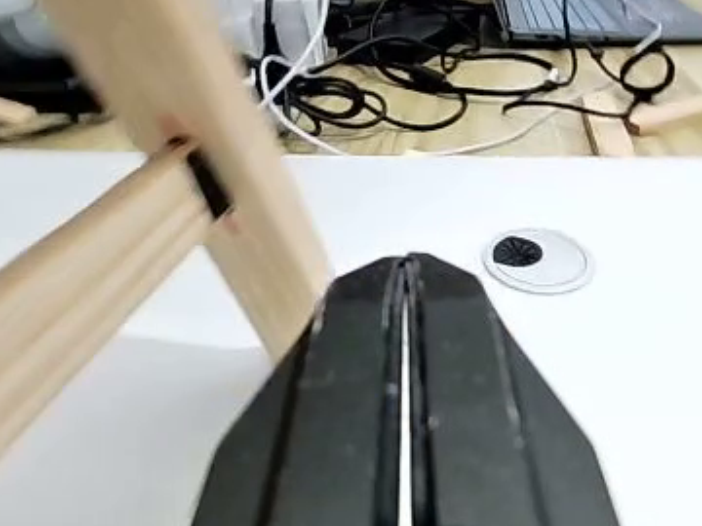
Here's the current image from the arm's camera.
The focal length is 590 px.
> Let me know whether the spot at pixel (543, 419) is farther from the camera than 4 inches. Yes or no?
no
> How much depth separates the spot at pixel (361, 421) from the spot at pixel (689, 88)?
Around 18.0 inches deeper.
> Report the depth value at the spot at pixel (357, 143).
It's 18.5 inches away.
> How far does the camera sit from the spot at pixel (392, 283)?
Roughly 3.3 inches from the viewpoint.
> Depth of the spot at pixel (683, 351) from the viewer?
9.7 inches or so.
> How far would I have to move to get from the spot at pixel (683, 351) to the spot at pixel (361, 421) in a straight line?
Around 9.1 inches.
